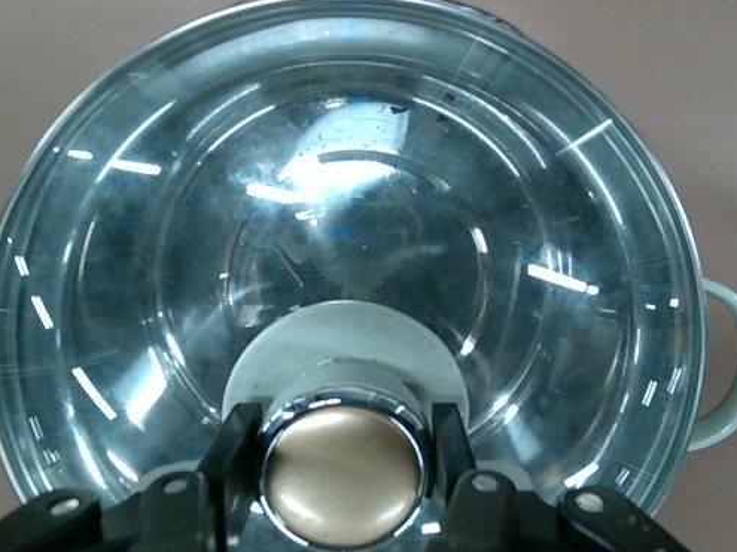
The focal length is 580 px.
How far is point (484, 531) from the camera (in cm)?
9.6
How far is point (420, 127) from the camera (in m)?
0.189
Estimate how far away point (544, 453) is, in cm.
19.9
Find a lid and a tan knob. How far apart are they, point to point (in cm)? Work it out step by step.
Lid: at (352, 139), depth ≈ 19.0 cm
Tan knob: at (341, 470), depth ≈ 13.7 cm
Gap in the image plane ≈ 8.6 cm
Depth gap = 19.0 − 13.7 = 5.3 cm
Distance = √(gap in the image plane² + depth gap²) = √(8.6² + 5.3²) = 10.1 cm
